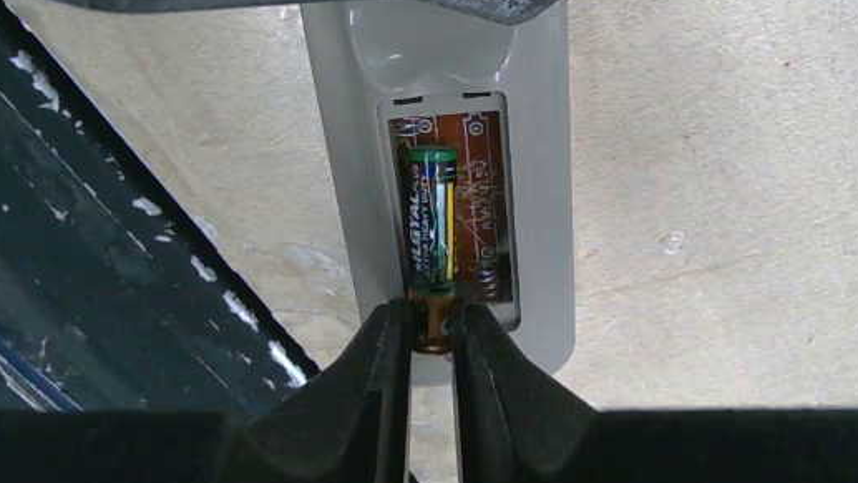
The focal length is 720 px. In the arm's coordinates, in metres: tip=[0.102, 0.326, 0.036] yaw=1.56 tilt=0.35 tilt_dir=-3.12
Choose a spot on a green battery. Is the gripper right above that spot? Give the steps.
Green battery: pixel (432, 178)
Where the gripper would land: (433, 300)
Offset right in the picture ≈ 0.000 m
Offset up in the picture ≈ 0.027 m
Picture right, in the arm's axes = (cos(yaw), sin(yaw)) = (cos(1.56), sin(1.56)) = (0.011, 1.000)
Picture up, in the arm's axes = (-sin(yaw), cos(yaw)) = (-1.000, 0.011)
Move = offset right × picture right + offset up × picture up = 0.000 × (0.011, 1.000) + 0.027 × (-1.000, 0.011) = (-0.027, 0.000) m
New position = tip + move = (0.102, 0.326) + (-0.027, 0.000) = (0.075, 0.326) m
Distance to move = √((-0.027)² + 0.000²) = 0.027 m
Lined up (within 0.02 m)? 0.027 ≥ 0.02, so no
